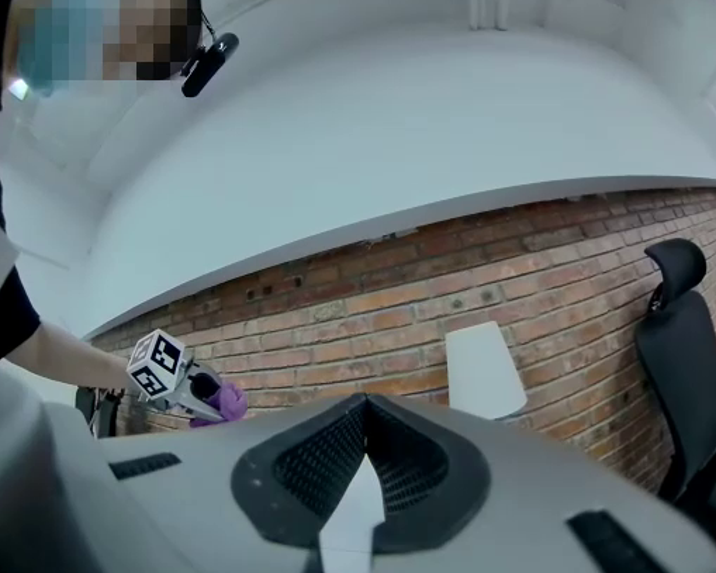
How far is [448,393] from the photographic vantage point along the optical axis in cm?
47.5

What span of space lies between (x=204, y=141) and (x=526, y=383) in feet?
5.79

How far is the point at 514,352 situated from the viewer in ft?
1.50

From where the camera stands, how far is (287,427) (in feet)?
0.22

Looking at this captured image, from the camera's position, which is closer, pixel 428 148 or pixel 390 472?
pixel 390 472

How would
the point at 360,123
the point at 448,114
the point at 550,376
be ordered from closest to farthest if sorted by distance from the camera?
1. the point at 550,376
2. the point at 448,114
3. the point at 360,123

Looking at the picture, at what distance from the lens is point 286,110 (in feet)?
2.52

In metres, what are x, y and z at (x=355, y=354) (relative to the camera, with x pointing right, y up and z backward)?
(-0.008, -0.185, -0.565)

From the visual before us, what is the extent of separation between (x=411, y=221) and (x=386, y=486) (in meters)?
0.55

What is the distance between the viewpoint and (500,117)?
491 mm

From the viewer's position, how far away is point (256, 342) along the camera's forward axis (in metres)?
0.66

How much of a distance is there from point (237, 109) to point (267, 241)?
108.8 cm

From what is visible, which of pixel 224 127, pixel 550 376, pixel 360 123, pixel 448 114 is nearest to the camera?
pixel 550 376

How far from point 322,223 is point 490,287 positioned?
0.47 meters

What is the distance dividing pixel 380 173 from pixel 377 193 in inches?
2.66

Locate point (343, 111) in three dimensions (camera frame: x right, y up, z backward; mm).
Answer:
(-55, 639, -656)

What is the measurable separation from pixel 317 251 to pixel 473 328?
0.46 metres

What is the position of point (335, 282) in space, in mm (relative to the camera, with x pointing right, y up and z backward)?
(-68, 13, -637)

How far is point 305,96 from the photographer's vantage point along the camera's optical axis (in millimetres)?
767

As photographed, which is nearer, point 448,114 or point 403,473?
point 403,473

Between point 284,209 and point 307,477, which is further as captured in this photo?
point 284,209

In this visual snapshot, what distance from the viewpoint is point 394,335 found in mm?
552

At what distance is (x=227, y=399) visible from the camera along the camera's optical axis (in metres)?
0.33
